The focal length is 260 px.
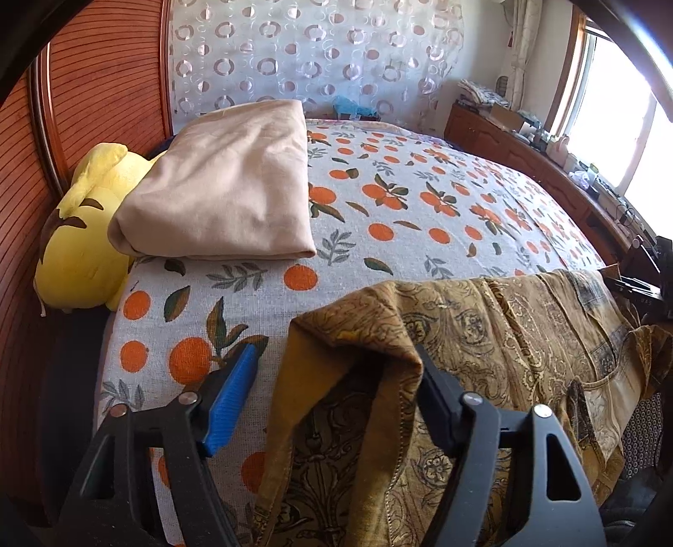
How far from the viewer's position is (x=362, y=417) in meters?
0.105

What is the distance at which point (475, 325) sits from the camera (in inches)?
5.25

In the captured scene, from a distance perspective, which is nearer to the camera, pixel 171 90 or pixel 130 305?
pixel 130 305

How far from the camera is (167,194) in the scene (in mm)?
130

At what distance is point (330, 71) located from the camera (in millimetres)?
1425

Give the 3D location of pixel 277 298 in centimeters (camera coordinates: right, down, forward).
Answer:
(-2.9, 0.8, 14.2)

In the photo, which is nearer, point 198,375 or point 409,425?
point 409,425

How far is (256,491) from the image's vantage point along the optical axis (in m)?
0.079

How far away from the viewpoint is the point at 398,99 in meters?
1.615

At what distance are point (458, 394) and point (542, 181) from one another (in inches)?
66.24

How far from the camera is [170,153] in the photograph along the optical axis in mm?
170

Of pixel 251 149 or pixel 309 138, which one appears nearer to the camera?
pixel 251 149

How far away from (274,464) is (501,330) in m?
0.144

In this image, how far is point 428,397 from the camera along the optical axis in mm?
81

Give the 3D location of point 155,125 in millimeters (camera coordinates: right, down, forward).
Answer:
(-689, -625, 713)

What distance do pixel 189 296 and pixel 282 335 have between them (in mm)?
60

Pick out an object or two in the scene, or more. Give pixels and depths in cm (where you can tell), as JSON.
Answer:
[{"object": "wooden headboard", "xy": [105, 84]}, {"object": "yellow plush toy", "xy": [80, 236]}, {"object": "orange-fruit print sheet", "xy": [379, 236], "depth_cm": 18.6}, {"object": "mustard-brown paisley garment", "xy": [505, 337], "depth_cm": 13.2}, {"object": "folded beige cloth", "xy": [227, 185], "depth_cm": 15.2}]

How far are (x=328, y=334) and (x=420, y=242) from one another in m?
0.120
